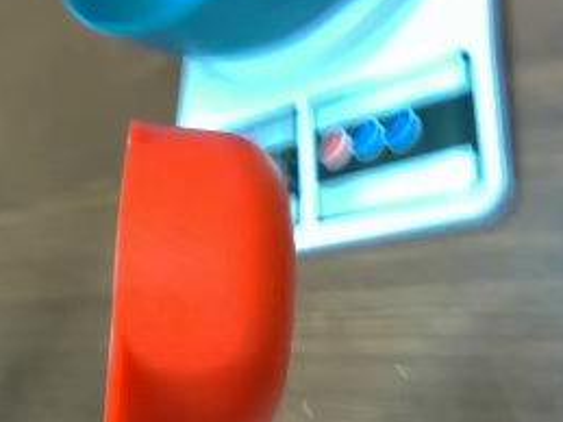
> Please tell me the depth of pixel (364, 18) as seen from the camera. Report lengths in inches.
approximately 11.9 in
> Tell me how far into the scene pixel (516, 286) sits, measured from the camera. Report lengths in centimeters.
approximately 26.5 cm
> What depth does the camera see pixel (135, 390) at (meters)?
approximately 0.089 m
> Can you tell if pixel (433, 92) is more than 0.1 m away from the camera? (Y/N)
Y
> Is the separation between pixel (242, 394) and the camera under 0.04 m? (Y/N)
N
